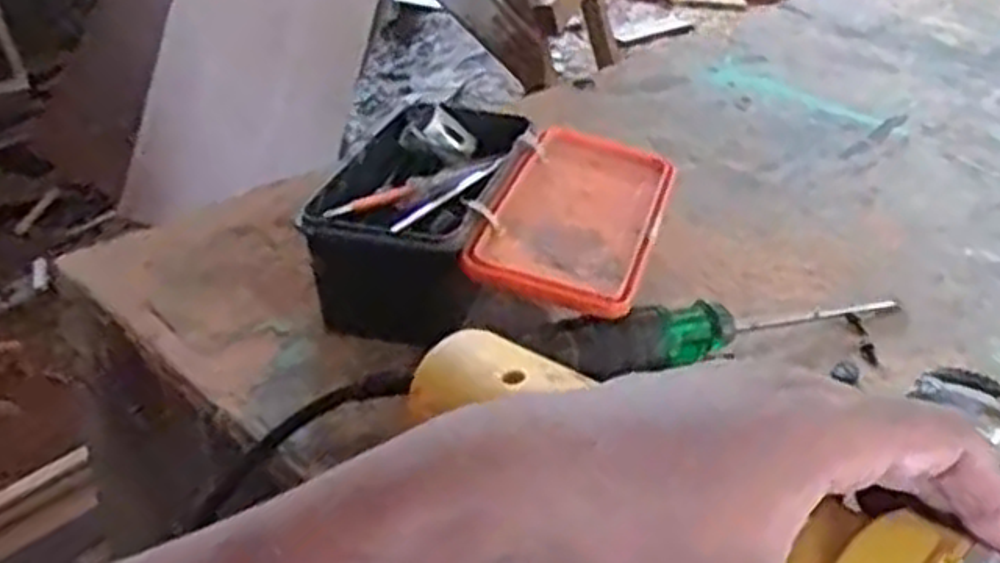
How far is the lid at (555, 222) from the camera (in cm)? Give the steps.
Edge pixels: (484, 202), (649, 254)
True span ≈ 8.5 cm
Span in pixels = √((649 − 484)² + (254 − 202)²) = 173 px
Focal length ≈ 1010 px
Depth = focal length × true span / span in pixels = 1010 × 8.5 / 173 = 49.6 cm
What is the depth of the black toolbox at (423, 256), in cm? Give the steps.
Edge pixels: (436, 103), (362, 338)
True span ≈ 12.7 cm
Span in pixels = √((436 − 362)² + (338 − 103)²) = 246 px
Depth = focal length × true span / span in pixels = 1010 × 12.7 / 246 = 52.1 cm
